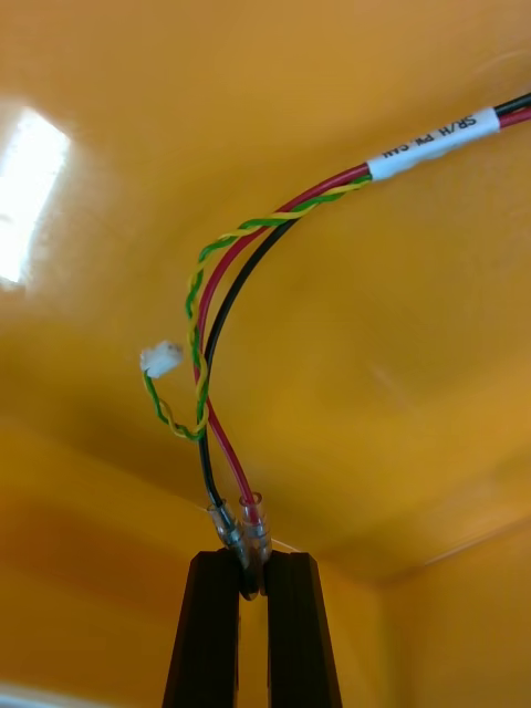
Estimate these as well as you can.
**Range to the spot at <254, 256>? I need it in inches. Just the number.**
4.1

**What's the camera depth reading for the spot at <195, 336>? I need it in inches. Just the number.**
4.7

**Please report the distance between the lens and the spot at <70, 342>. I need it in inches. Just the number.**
4.9

